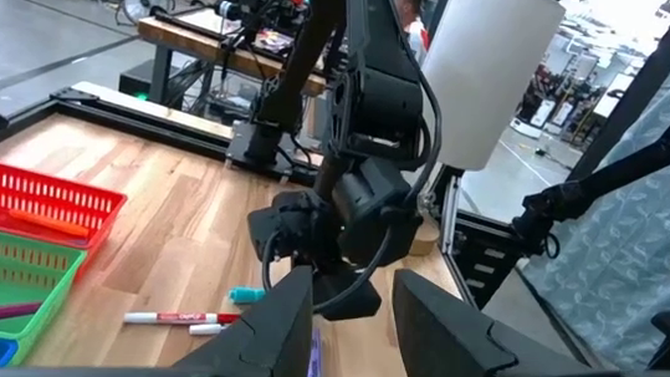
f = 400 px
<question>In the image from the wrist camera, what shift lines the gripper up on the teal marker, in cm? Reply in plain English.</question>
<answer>10.4 cm left and 18.5 cm down to line up with the teal marker.</answer>
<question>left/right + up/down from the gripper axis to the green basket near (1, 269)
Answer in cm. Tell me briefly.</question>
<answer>Move 31.5 cm left and 11.8 cm down.</answer>
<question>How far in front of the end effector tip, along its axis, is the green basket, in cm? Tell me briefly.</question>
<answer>The green basket: 24.0 cm.</answer>
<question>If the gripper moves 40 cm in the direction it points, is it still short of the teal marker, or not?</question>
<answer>no</answer>
